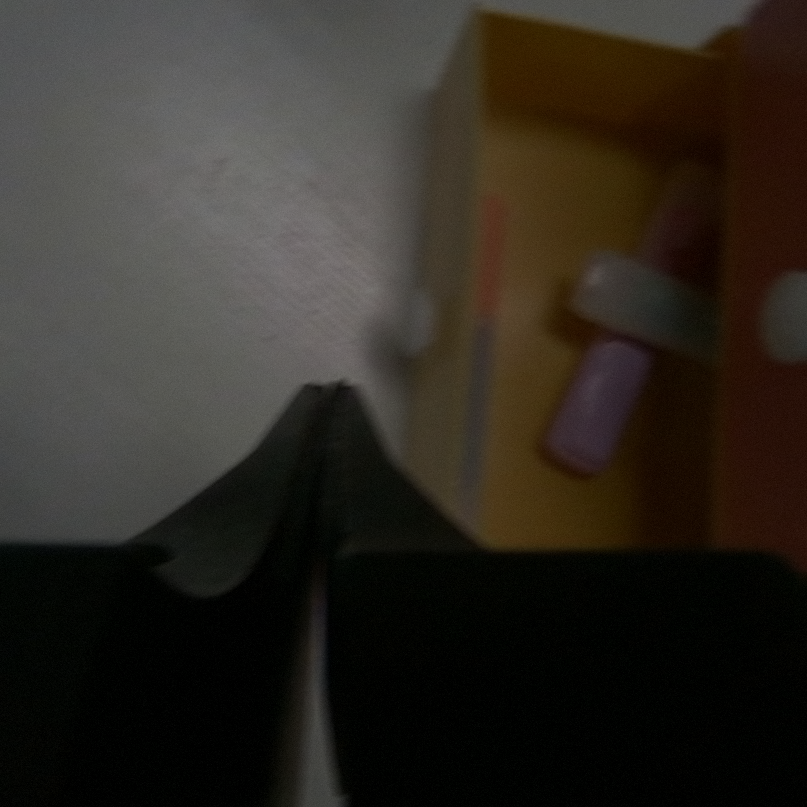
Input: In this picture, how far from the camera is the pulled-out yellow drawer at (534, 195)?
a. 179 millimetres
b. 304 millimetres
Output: b.
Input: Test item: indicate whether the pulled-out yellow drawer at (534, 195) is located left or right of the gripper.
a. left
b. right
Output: b.
